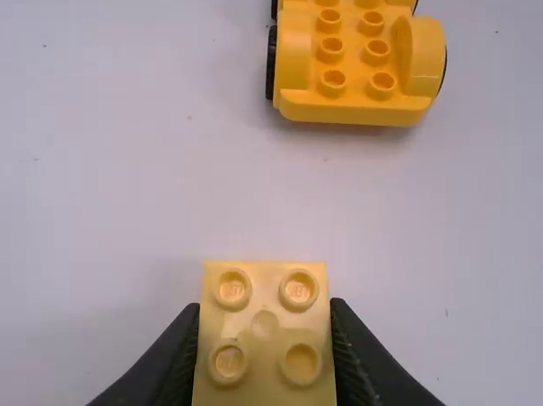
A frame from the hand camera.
Q1. how far from the yellow block at x=264, y=335 are the gripper tips right now
(Unit: inches)
A1. About 0.5 inches straight-line.

